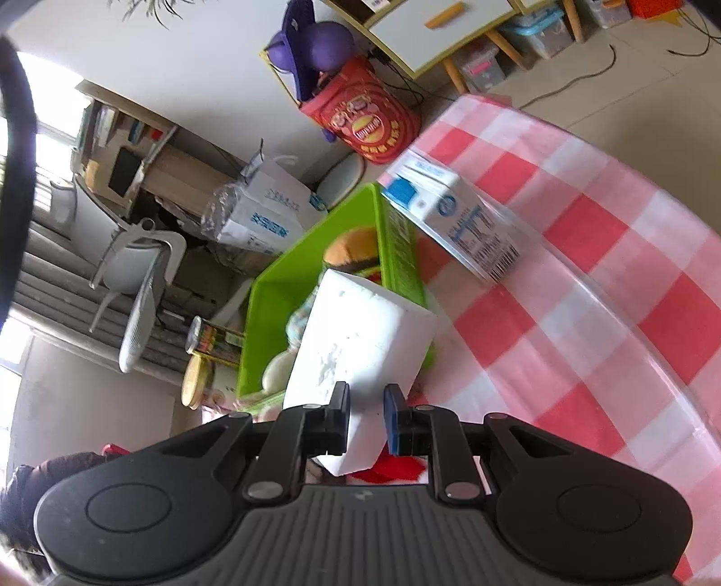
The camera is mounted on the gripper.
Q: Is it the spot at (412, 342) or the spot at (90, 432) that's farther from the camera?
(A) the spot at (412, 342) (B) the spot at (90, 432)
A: (B)
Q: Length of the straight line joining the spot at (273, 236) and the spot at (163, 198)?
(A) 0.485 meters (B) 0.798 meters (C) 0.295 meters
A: (A)
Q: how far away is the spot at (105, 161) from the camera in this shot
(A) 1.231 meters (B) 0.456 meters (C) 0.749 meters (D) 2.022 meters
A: (A)
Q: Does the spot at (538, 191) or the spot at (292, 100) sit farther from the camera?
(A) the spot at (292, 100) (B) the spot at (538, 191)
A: (A)
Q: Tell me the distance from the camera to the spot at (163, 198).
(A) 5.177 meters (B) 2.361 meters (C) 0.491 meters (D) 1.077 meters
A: (D)
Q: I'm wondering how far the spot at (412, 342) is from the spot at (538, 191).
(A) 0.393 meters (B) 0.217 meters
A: (B)
